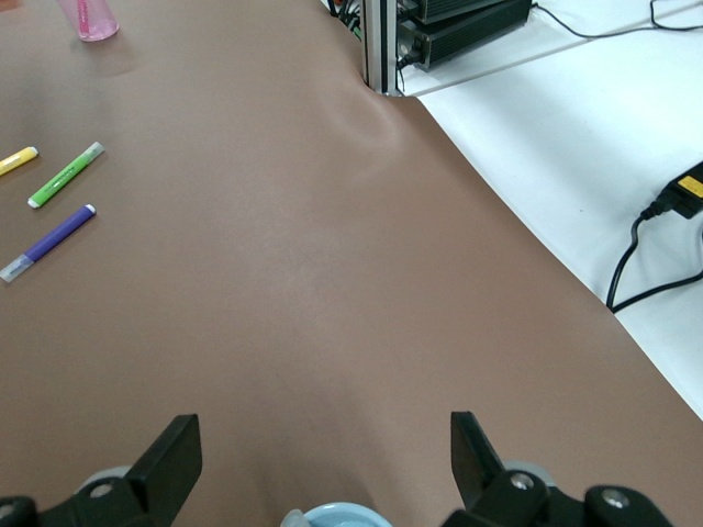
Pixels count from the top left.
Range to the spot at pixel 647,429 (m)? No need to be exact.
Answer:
0.36 metres
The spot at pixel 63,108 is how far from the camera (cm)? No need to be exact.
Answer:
71 centimetres
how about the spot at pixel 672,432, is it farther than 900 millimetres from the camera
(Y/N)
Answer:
N
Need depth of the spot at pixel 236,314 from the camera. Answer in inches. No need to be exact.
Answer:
18 inches
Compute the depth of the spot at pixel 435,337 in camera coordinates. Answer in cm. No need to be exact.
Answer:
43 centimetres
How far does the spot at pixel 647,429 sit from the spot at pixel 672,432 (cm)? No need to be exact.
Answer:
2 centimetres
